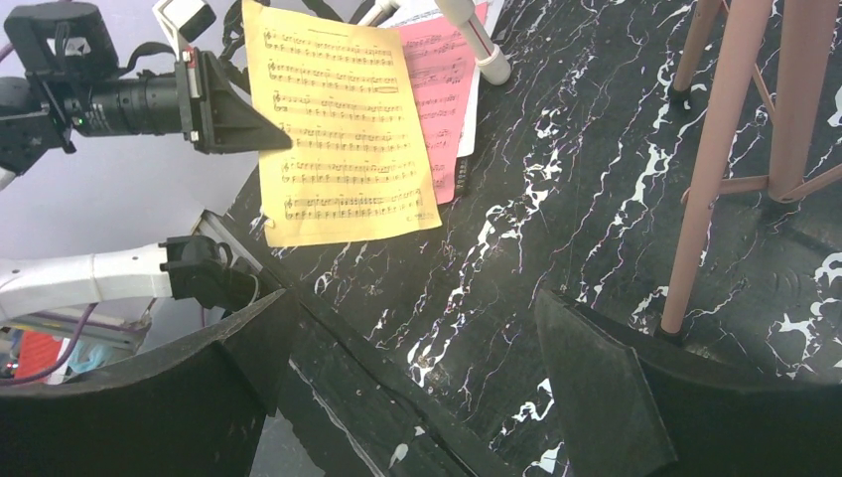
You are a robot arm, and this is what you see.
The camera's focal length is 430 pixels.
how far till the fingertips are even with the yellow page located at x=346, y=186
0.30 metres.
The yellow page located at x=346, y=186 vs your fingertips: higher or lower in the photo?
Higher.
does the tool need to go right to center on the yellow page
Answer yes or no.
No.
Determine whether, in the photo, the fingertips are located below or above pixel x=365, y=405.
Above.
